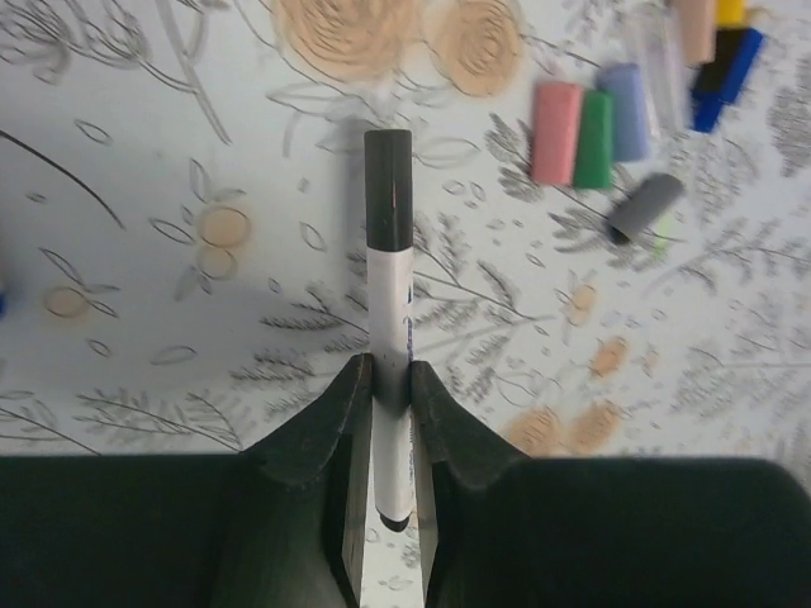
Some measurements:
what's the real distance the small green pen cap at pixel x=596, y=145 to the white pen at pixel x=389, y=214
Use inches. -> 3.1 inches
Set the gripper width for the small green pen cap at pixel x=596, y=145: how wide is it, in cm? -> 1.0 centimeters
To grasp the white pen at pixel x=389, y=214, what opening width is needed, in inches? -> 0.4 inches
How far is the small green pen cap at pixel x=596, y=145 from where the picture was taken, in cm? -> 15.9 centimeters
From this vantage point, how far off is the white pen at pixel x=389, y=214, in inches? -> 5.0 inches
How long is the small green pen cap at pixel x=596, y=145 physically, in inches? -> 1.2 inches
